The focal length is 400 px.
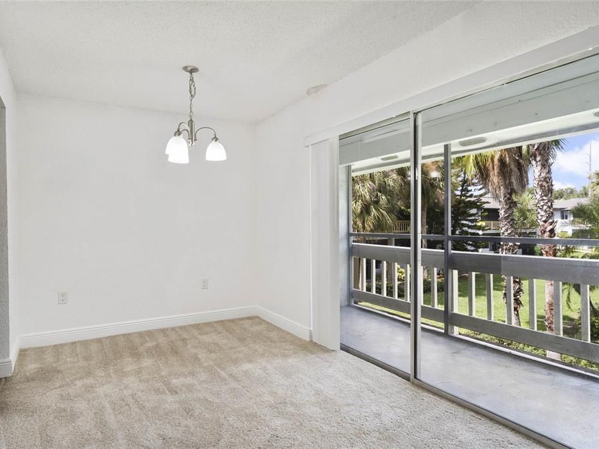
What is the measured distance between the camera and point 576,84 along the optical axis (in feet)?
6.59

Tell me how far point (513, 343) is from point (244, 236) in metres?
3.26

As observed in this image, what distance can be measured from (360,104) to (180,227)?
8.00ft

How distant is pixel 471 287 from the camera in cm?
253

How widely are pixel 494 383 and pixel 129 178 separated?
3.77m

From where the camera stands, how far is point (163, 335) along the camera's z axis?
4.10 m

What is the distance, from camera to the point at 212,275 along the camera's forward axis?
185 inches

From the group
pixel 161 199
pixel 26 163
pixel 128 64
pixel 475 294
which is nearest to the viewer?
pixel 475 294

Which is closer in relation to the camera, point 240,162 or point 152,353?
point 152,353

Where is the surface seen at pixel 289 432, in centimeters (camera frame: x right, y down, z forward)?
(-6, 117, 225)

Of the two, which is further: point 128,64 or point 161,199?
point 161,199

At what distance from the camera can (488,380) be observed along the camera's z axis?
2.50 m

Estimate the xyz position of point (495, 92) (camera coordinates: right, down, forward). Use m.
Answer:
(1.15, -0.77, 2.37)

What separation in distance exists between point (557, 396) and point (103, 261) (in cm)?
395

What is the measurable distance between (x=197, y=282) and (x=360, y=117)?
265cm

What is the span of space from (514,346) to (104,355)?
10.5ft

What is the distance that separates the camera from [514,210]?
2.29 m

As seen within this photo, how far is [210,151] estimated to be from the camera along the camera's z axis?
3358 mm

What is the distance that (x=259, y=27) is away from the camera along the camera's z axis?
8.40ft

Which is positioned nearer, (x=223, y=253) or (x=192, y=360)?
(x=192, y=360)

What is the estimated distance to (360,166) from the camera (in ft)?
11.2

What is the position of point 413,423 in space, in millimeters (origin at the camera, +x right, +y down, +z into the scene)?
(660, 1156, 2335)

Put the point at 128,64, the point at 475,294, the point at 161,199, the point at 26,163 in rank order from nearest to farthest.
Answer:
the point at 475,294, the point at 128,64, the point at 26,163, the point at 161,199
